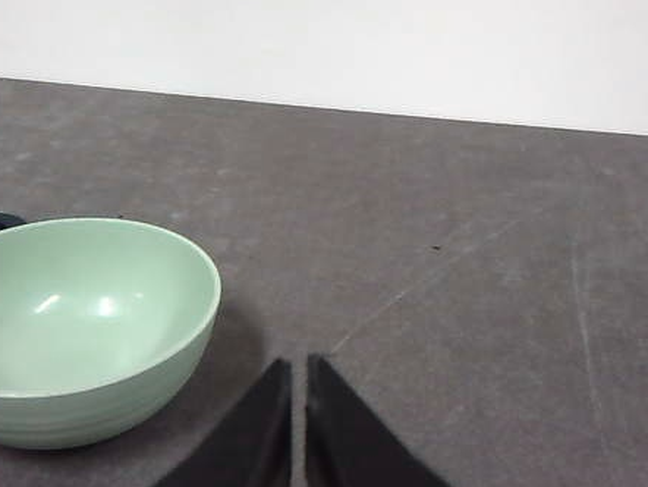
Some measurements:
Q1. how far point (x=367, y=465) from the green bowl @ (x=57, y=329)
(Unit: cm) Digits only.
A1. 30.5

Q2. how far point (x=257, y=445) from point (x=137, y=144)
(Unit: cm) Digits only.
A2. 53.3

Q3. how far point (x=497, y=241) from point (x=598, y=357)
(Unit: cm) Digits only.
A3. 12.9

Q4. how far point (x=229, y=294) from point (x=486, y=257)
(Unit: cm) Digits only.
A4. 18.1

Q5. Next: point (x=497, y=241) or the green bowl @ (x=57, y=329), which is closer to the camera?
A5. green bowl @ (x=57, y=329)

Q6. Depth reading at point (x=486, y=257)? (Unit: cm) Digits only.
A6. 46.3

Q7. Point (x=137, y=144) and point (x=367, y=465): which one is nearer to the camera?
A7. point (x=367, y=465)

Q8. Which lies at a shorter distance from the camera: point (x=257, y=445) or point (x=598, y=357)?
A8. point (x=257, y=445)

